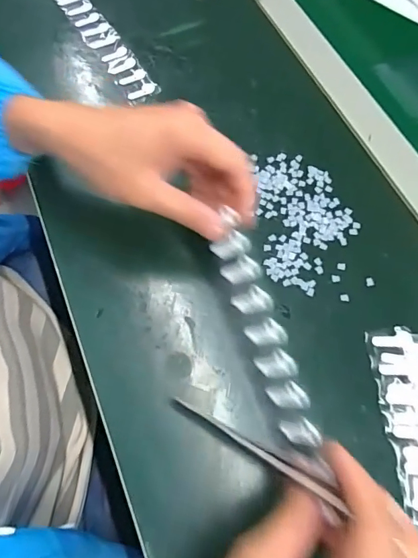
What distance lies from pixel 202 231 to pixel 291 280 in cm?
10.1

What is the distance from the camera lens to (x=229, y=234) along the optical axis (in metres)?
0.306

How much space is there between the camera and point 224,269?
0.314 metres

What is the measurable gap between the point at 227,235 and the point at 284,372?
92mm

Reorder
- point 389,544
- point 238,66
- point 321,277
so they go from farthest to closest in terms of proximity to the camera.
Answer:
point 238,66 → point 321,277 → point 389,544

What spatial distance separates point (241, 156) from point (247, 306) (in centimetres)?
10.1

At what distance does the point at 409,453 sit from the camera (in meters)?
0.343

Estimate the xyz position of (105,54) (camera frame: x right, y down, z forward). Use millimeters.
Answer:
(-109, -236, 420)

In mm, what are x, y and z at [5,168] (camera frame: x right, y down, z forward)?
(-156, -86, 320)

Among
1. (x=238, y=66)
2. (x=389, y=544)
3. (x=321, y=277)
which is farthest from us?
(x=238, y=66)

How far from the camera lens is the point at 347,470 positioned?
0.273m

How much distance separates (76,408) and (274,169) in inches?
12.35

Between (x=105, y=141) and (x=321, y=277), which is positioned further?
(x=321, y=277)

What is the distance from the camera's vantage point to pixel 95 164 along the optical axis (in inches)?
10.86

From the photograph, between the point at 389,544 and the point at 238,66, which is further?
the point at 238,66

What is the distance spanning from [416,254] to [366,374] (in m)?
0.111

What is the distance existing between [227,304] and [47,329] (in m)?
0.199

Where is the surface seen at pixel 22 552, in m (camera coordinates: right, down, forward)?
(-0.114, 0.158, 0.307)

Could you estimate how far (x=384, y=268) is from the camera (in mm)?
378

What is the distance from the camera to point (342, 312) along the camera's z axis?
367 mm

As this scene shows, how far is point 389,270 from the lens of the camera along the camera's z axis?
0.378 metres

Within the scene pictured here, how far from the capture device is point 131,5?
0.446 meters
